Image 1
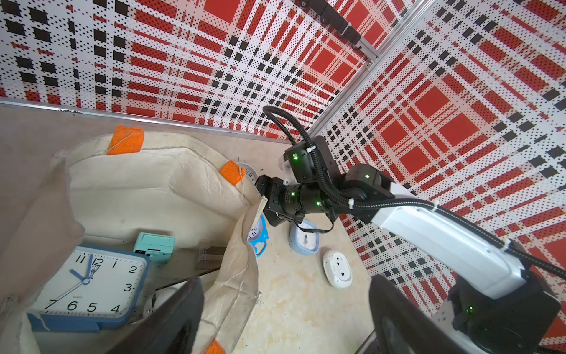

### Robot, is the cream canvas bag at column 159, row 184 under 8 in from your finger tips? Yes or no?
no

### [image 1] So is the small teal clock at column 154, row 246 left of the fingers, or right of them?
Looks like left.

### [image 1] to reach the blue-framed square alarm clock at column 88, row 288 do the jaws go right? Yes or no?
no

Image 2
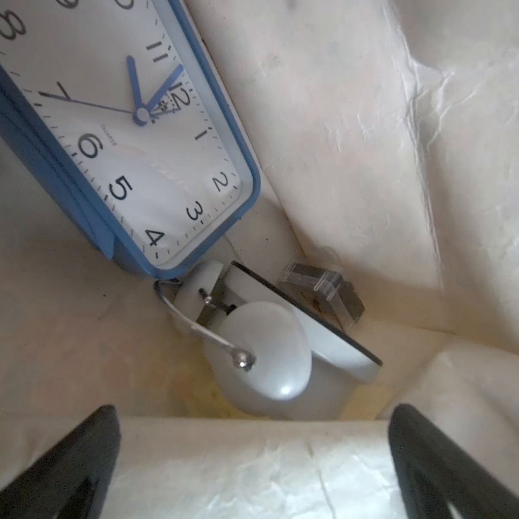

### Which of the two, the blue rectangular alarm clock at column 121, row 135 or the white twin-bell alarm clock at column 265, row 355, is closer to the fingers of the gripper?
closer: the white twin-bell alarm clock

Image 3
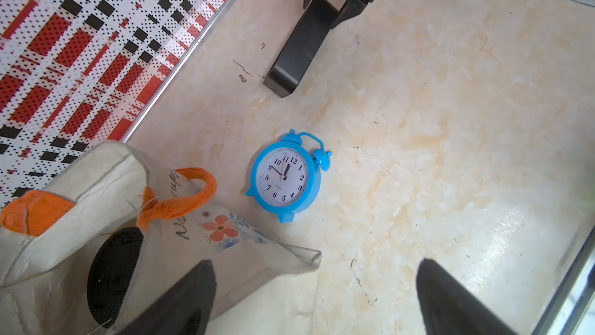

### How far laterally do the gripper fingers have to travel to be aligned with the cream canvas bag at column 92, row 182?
Approximately 8.4 in left.

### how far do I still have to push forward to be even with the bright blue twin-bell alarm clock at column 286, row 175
I'd say 9.3 in.

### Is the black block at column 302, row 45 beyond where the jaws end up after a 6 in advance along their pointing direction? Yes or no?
yes

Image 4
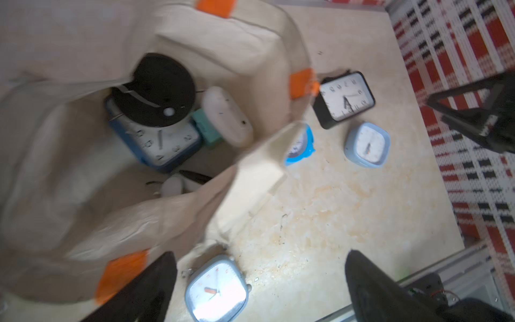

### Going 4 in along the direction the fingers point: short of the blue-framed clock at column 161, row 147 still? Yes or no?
yes

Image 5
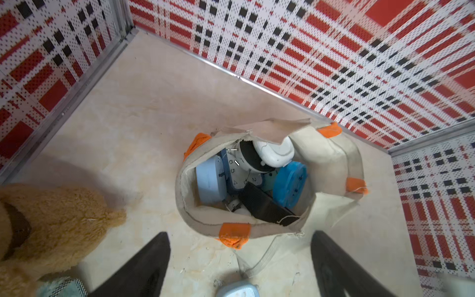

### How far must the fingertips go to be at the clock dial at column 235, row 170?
It measures 13.2 in.

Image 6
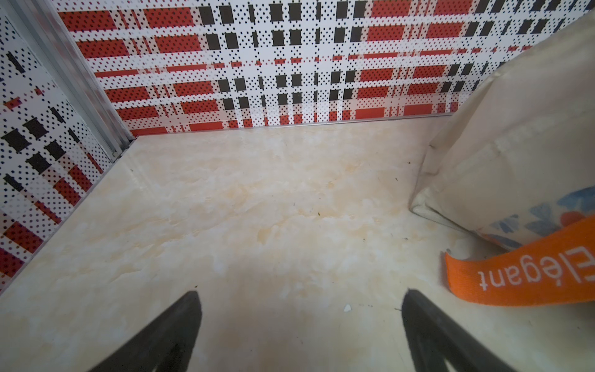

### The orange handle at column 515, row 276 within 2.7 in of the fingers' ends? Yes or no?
no

